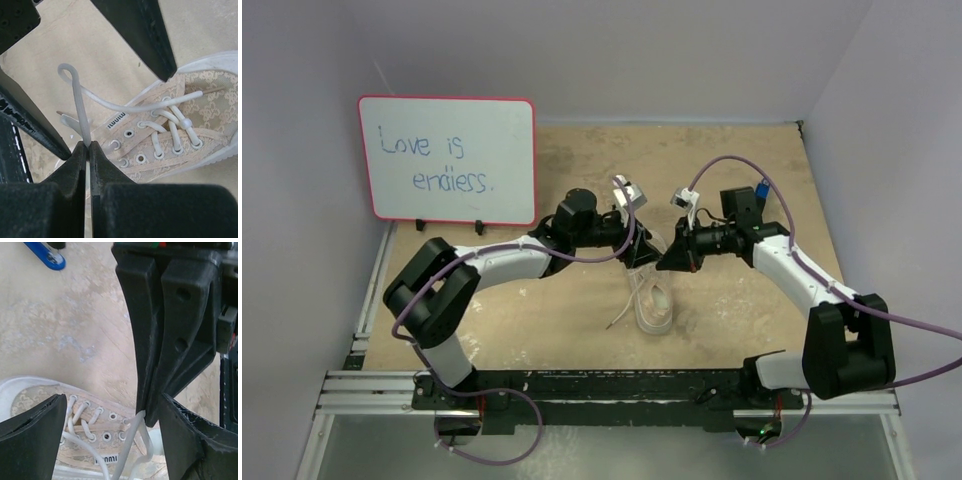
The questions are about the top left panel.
lateral move to align with the shoe at pixel 218,106 (cm; positive means right) ... 11.2
end effector to the shoe at pixel 218,106 axial (cm) ... 4.4
